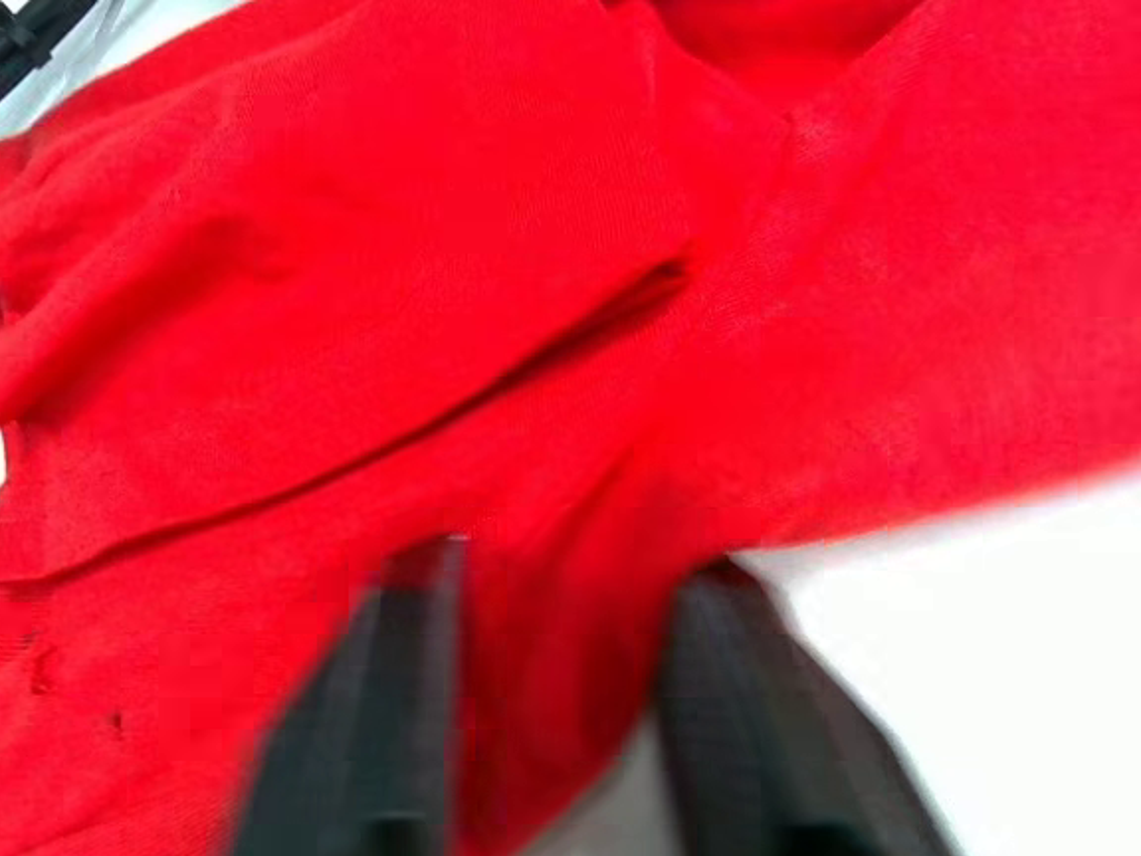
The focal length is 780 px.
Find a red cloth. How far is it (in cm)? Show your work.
Location: (355, 278)
Endpoints: (10, 475), (1072, 475)
Apparent span = 1072 - 10 = 1062 px
Actual span ~ 14.7 cm
Depth = focal length * actual span / apparent span = 780 * 14.7 / 1062 = 10.8 cm
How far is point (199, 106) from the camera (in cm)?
12.1
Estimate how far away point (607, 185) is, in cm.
10.0
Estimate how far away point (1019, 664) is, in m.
0.084
